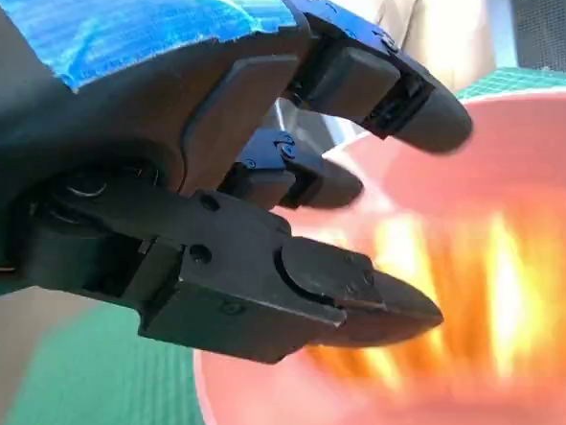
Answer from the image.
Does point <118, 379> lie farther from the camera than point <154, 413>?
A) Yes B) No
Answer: A
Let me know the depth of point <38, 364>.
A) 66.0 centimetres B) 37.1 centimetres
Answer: B
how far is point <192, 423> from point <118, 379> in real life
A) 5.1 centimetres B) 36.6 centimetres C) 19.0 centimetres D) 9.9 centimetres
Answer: D
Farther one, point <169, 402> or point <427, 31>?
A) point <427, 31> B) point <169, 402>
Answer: A
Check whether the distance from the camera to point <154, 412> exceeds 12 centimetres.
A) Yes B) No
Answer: A
